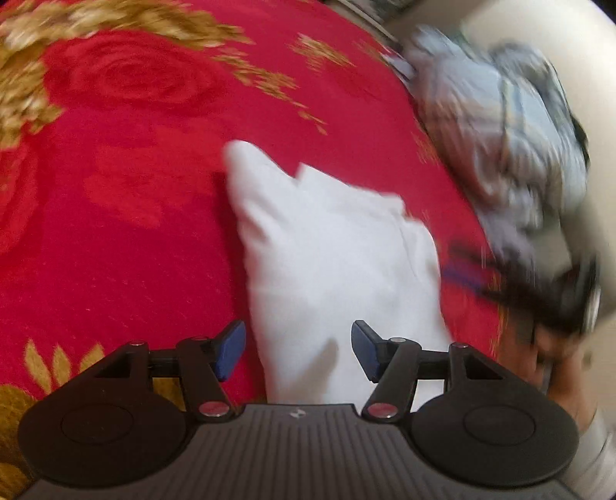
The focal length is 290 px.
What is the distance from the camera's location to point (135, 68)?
0.222m

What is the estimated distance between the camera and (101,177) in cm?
16.9

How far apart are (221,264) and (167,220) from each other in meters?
0.052

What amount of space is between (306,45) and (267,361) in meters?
0.681

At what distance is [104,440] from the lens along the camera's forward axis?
40mm

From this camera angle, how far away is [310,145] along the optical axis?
1.121ft

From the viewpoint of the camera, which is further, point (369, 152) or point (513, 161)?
point (513, 161)

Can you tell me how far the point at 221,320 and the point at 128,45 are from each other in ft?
1.103

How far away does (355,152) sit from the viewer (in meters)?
0.414

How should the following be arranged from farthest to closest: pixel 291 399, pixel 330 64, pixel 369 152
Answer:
1. pixel 330 64
2. pixel 369 152
3. pixel 291 399

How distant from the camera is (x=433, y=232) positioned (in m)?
0.484

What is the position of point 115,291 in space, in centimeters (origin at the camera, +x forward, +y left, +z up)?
(15.1, 11.4, -2.2)

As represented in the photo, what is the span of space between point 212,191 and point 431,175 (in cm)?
59.8

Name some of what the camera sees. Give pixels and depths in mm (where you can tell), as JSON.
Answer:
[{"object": "small white garment", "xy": [330, 246]}, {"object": "red bedspread", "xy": [134, 212], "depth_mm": 178}]

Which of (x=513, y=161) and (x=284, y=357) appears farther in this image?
(x=513, y=161)

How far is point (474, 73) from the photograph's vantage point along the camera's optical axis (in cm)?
67.1

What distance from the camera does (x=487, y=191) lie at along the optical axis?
0.728 meters

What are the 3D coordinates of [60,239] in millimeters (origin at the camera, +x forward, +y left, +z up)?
(137, 154, 11)
